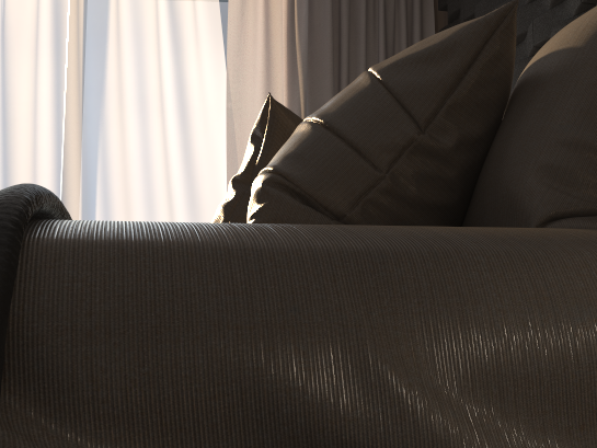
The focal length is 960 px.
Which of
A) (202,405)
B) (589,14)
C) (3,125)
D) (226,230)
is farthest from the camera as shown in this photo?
(3,125)

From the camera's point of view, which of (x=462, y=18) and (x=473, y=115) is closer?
(x=473, y=115)

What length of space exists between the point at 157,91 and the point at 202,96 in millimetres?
188

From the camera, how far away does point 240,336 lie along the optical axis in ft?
2.46

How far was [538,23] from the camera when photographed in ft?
10.6

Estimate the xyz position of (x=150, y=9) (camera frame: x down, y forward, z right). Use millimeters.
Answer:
(-905, 4261, -608)

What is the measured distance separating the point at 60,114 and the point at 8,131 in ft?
0.69

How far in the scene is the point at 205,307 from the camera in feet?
2.49

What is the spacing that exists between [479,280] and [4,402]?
376 millimetres

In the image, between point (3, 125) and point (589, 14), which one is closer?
point (589, 14)

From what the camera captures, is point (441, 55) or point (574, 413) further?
point (441, 55)

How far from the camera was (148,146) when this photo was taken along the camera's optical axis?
13.7 ft

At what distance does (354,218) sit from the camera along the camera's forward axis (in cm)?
146

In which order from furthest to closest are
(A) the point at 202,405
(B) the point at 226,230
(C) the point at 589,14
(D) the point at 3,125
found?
(D) the point at 3,125 → (C) the point at 589,14 → (B) the point at 226,230 → (A) the point at 202,405

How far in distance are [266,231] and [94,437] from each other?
24 centimetres

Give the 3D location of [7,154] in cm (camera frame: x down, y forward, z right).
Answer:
(-27, 401, -111)

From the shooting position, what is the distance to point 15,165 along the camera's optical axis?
398 cm

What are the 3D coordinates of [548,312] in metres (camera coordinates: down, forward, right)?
(0.08, 0.80, 0.21)

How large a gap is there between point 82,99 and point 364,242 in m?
3.49

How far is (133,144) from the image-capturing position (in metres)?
4.20

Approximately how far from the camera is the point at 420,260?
0.82 meters

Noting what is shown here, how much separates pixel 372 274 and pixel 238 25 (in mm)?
3687

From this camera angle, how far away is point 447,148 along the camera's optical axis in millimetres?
1459
